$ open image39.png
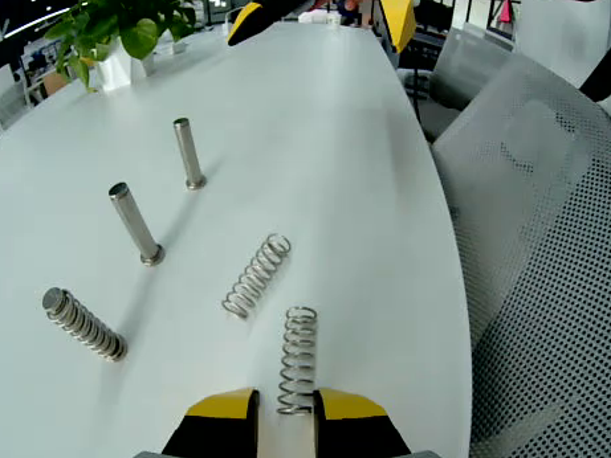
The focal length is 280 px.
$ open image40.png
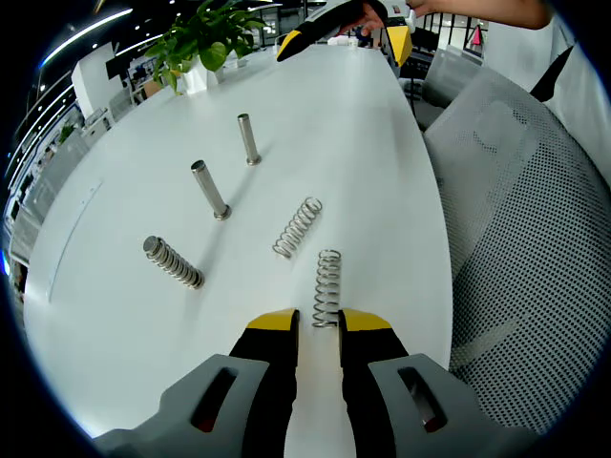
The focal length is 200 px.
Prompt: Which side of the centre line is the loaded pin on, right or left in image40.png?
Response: left

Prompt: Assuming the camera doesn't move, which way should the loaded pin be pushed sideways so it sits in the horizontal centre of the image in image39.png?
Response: right

